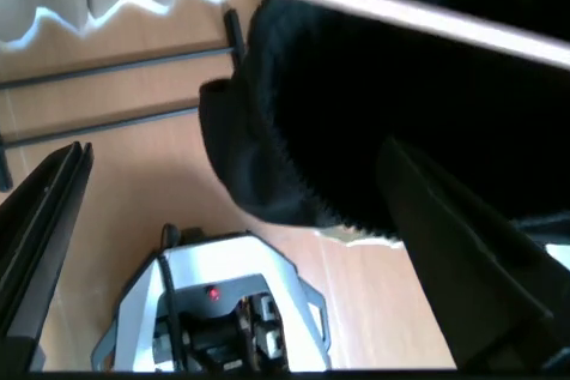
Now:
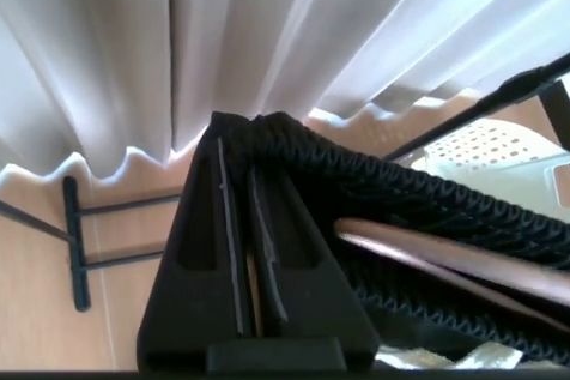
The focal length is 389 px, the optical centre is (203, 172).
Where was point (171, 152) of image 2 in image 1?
[89, 18]
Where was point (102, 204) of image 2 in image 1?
[13, 77]
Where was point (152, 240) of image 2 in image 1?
[74, 117]
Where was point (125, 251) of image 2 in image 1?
[45, 128]
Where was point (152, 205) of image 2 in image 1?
[72, 79]
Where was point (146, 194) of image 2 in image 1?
[64, 66]
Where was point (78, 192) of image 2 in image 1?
out of view
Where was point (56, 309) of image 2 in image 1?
out of view
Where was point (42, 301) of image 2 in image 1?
out of view
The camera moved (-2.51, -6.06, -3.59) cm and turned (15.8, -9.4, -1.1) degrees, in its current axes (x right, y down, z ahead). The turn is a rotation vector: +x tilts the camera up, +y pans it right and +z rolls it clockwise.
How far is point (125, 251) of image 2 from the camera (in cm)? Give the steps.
Same point in image 1: (45, 128)
Lens distortion: small
With the camera's turn undone = (45, 128) rotated by (-15.8, 9.4, 1.1) degrees = (115, 233)
Parallax in y = 233 - 251 = -18 px
Pixels from centre = 233 - 172 = 61 px
Depth = (focal length * move down - pixels from centre * move ahead) / parallax = (389 * (-6.06) - 61 * (-3.59)) / (-18) = (-2357.34 - (-218.99)) / (-18) = -2138.35 / (-18) = 118.8 cm
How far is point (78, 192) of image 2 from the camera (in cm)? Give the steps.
Same point in image 1: out of view, so can't triangulate
Estimated depth ≈ 124.9 cm
